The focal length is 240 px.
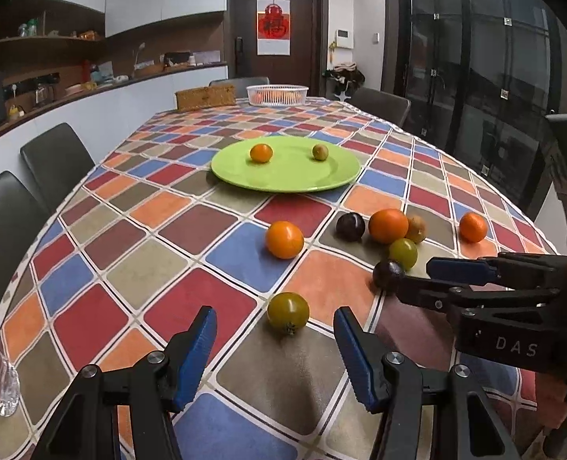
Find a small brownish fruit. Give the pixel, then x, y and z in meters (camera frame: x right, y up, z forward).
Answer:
(320, 152), at (0.058, 0.122, 0.364)

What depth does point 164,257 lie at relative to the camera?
0.674ft

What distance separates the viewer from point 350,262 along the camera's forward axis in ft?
0.672

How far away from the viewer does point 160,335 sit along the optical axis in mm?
143

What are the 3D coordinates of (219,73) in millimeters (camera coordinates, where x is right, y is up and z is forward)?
(-498, 1272, 1616)

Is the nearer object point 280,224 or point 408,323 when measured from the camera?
point 408,323

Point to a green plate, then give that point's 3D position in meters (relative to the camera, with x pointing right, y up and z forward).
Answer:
(285, 178), at (0.003, 0.069, 0.321)

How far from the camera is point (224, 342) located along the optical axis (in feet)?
0.473

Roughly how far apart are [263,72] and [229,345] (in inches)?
99.45

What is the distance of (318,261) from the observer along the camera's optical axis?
20.6 centimetres

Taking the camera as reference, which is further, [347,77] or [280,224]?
[347,77]

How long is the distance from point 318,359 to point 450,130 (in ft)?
5.486

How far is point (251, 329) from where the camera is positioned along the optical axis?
0.152 m

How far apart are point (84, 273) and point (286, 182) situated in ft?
0.864

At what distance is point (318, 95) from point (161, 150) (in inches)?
86.68

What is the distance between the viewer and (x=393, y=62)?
1.491 m

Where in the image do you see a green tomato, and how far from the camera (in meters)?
[288,312], 0.141 meters

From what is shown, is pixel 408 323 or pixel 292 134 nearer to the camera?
pixel 408 323

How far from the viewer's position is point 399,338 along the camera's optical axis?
146mm

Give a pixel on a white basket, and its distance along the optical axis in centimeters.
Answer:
[278,94], 84.9 centimeters

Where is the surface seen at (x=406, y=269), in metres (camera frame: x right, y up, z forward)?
(0.108, -0.033, 0.192)

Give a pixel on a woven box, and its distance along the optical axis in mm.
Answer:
(205, 98), 861 mm
